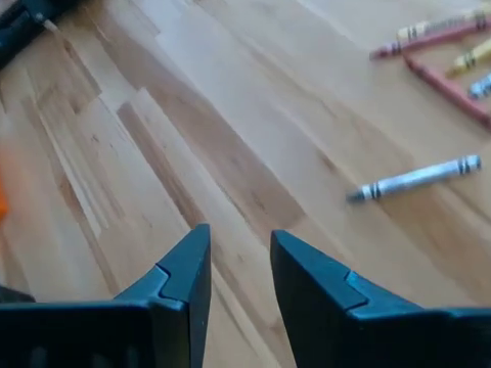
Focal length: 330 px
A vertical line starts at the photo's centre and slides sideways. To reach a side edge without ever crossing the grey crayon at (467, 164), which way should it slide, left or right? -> left
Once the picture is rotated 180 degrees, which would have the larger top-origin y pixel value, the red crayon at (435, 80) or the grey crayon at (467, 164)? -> the red crayon
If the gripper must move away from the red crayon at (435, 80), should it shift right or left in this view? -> left
